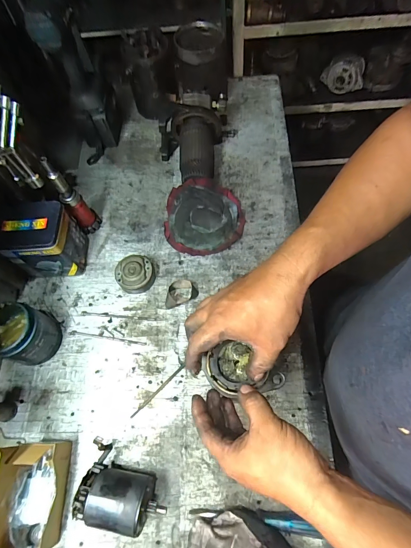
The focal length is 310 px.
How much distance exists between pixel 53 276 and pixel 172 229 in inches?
10.23

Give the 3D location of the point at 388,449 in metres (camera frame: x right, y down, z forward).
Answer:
(0.181, 0.174, 0.295)

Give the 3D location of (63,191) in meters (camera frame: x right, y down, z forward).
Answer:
(-0.256, -0.148, 0.575)

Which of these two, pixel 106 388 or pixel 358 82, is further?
pixel 358 82

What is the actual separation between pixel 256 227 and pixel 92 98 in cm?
43.3

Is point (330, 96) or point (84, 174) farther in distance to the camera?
point (330, 96)

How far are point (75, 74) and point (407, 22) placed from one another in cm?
147.5

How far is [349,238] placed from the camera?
325 mm

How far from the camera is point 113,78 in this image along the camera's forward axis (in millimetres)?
1576

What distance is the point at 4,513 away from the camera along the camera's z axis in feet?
1.392

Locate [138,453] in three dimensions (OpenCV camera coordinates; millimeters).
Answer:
(-109, 293, 498)

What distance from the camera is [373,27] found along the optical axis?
1308 mm

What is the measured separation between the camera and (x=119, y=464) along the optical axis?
0.493 meters

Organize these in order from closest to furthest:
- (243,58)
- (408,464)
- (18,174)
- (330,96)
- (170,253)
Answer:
(408,464) < (18,174) < (170,253) < (243,58) < (330,96)

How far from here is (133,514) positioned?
40.4 cm

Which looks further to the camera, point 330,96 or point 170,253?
point 330,96

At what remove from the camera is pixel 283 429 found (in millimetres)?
299

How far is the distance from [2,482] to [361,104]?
193.5 centimetres

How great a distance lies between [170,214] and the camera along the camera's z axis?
67.1 cm

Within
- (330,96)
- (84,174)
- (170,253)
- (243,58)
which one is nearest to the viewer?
(170,253)

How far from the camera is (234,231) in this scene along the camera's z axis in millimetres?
651

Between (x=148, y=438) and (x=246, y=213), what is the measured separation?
48.0cm

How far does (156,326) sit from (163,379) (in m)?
0.098
